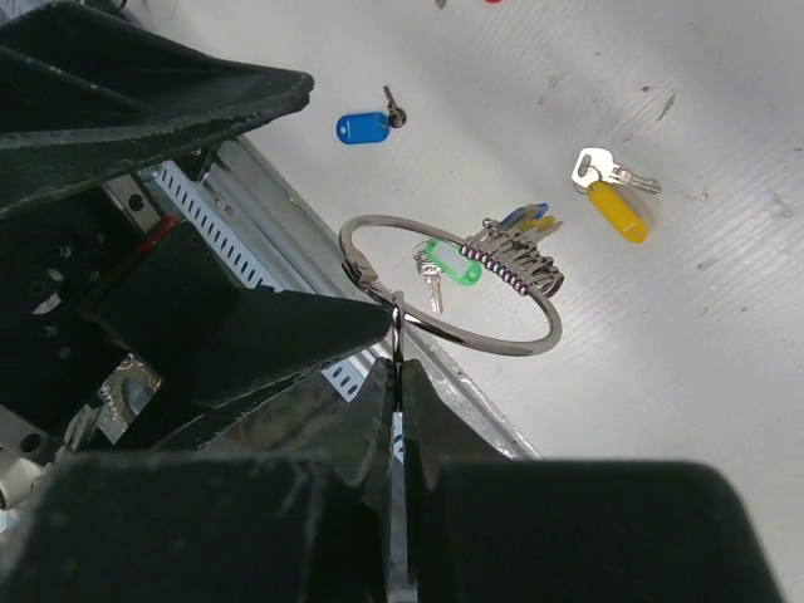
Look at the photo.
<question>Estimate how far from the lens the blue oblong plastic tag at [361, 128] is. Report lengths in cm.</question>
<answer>approx. 37.7 cm</answer>
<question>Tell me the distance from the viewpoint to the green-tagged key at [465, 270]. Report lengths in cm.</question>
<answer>approx. 37.7 cm</answer>
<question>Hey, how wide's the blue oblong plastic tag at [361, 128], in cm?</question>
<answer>approx. 2.2 cm</answer>
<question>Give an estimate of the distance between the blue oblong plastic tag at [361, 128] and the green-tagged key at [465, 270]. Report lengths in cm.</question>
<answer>approx. 13.6 cm</answer>
